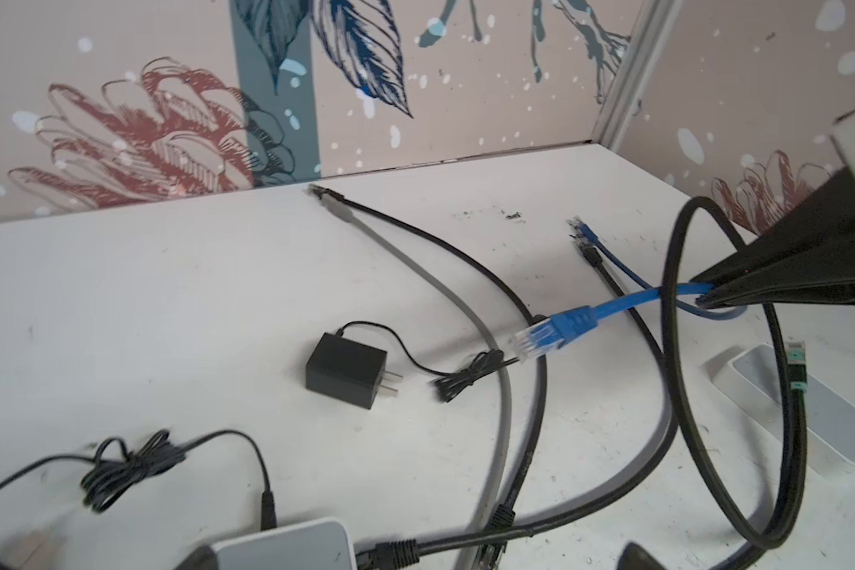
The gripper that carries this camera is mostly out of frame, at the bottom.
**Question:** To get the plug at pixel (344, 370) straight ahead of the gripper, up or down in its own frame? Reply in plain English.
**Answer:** It's down in the gripper's frame.

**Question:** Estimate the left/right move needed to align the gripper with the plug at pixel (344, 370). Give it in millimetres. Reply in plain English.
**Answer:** Maybe 45 mm left.

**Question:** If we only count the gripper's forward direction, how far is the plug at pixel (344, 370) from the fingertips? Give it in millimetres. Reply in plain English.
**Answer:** About 182 mm.

